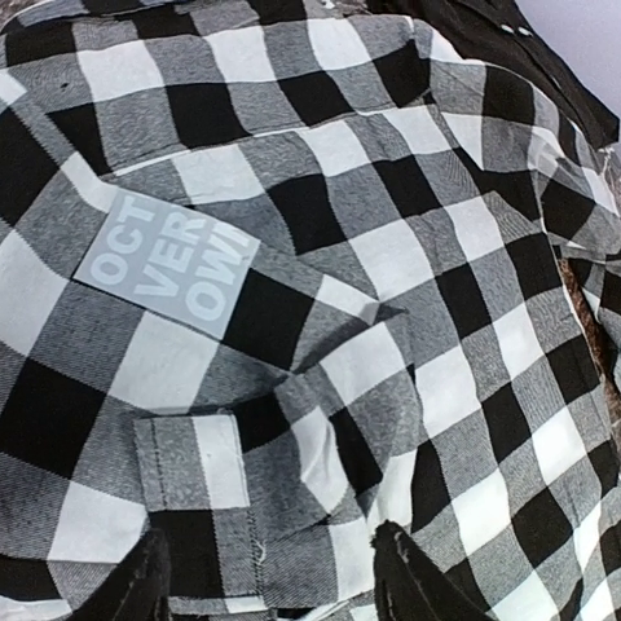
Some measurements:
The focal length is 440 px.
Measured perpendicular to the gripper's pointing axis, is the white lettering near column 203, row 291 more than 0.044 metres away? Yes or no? no
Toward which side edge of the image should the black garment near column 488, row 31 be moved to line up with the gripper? left
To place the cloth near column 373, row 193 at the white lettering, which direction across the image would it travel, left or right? left
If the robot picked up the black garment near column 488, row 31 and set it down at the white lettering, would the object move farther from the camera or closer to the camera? closer
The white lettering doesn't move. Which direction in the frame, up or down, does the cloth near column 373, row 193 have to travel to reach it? down
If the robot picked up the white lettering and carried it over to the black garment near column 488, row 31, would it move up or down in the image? up
